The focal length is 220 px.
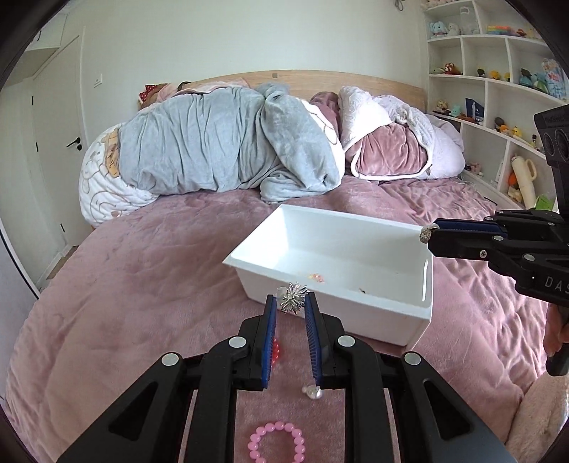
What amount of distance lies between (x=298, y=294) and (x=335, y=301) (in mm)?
152

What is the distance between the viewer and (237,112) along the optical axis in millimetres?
677

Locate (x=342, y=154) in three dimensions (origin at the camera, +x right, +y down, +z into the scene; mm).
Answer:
(181, -298, 651)

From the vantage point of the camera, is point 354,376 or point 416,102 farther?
point 416,102

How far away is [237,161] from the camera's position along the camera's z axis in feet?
2.421

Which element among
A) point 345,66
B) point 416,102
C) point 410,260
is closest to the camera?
point 410,260

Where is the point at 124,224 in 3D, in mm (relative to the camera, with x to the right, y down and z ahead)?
(-577, -75, 618)

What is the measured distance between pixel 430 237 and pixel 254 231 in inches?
11.57

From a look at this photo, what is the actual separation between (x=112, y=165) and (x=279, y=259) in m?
0.705

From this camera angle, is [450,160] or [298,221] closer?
[298,221]

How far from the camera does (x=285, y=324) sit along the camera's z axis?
1.079ft

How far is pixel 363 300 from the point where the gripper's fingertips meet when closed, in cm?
13.3

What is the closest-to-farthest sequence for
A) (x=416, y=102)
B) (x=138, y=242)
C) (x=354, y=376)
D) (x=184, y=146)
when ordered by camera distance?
(x=354, y=376) → (x=138, y=242) → (x=184, y=146) → (x=416, y=102)

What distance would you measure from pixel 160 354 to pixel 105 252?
1.377 ft

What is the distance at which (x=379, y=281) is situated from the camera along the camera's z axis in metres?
0.367

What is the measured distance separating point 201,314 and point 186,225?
347mm

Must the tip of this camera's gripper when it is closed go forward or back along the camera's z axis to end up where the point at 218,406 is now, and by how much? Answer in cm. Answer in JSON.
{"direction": "back", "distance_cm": 8.2}

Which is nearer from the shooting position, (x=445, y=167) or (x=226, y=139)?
(x=226, y=139)

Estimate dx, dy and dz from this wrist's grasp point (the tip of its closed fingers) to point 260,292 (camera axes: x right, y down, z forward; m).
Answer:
(-0.041, 0.040, 0.214)

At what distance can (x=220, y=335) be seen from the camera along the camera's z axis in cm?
31.6

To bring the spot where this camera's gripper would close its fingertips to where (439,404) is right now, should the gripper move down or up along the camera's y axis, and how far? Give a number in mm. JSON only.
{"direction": "down", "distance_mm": 17}

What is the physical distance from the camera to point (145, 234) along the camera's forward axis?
0.567 metres

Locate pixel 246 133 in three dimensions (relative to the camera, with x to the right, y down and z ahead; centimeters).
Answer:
(-14.2, -39.6, 68.7)

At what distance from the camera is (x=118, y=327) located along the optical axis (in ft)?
1.009

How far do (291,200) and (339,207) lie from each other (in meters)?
0.160

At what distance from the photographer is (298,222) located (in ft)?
1.400

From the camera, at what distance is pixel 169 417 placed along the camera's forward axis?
4.3cm
